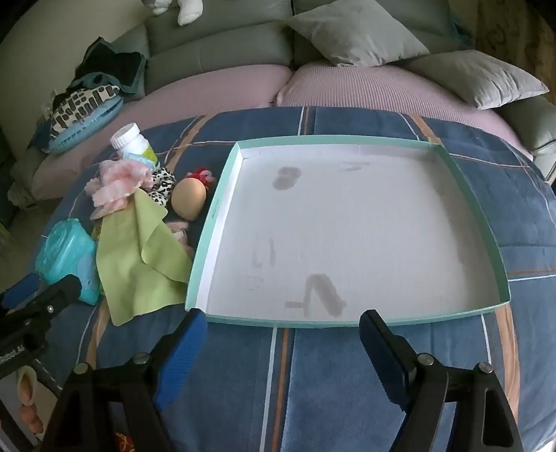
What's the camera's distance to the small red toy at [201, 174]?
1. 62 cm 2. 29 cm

2. 29 cm

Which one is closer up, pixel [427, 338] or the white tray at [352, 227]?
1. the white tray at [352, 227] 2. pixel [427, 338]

2. pixel [427, 338]

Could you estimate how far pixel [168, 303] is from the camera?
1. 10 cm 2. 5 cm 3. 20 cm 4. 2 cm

3. 20 cm

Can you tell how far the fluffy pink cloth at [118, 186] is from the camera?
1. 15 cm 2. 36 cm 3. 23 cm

3. 23 cm

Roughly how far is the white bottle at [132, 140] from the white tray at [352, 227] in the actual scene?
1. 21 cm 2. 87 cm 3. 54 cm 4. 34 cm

4. 34 cm

